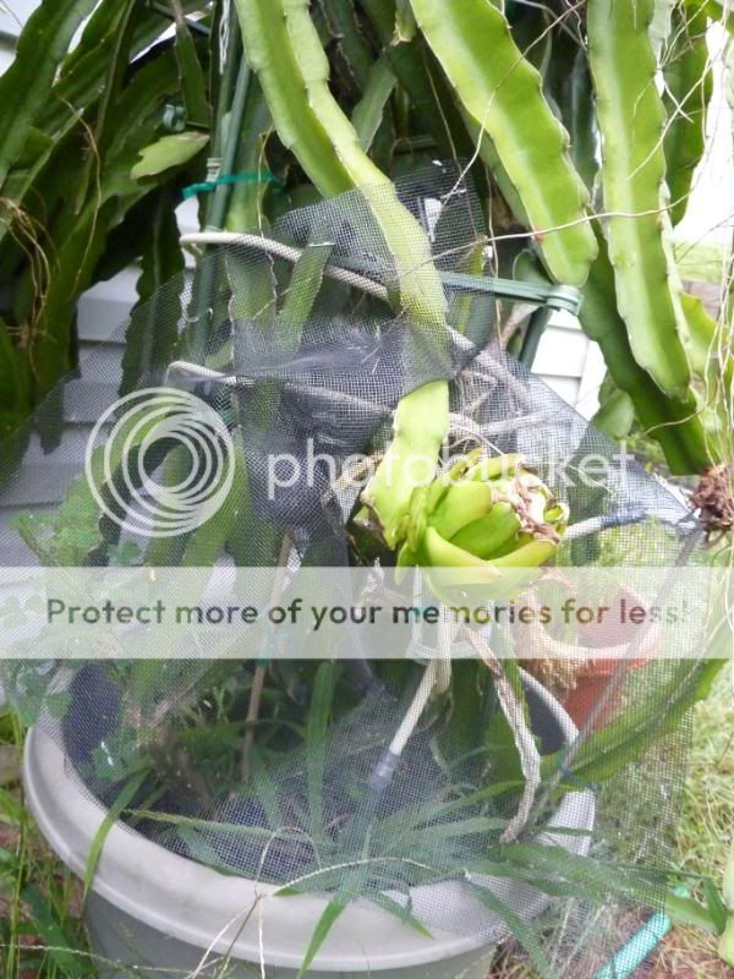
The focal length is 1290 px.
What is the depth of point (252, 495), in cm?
97.4
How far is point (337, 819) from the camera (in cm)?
104.7
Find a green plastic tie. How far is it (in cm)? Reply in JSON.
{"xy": [230, 181], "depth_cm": 110.2}
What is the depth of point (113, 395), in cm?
102.2
